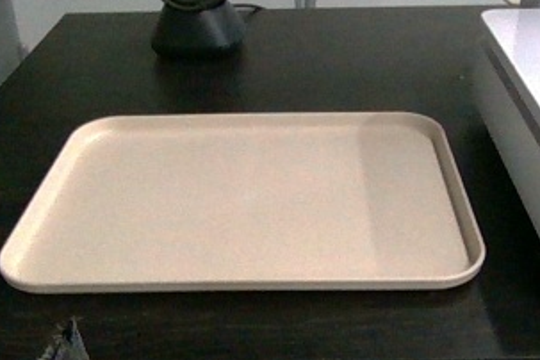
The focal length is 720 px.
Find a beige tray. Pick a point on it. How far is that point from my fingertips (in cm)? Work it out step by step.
Where the fingertips would meet: at (367, 337), depth ≈ 10.0 cm
Beige tray: at (202, 202), depth ≈ 50.9 cm
Ahead = object depth − fingertip depth = 50.9 − 10.0 = 40.9 cm
Right of the fingertips ≈ -8.1 cm
Down from the fingertips ≈ -0.3 cm
Distance = √(ahead² + right² + down²) = √(40.9² + (-8.1)² + (-0.3)²) = 41.7 cm
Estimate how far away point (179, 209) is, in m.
0.503
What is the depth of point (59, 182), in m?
0.529
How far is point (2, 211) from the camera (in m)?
0.507
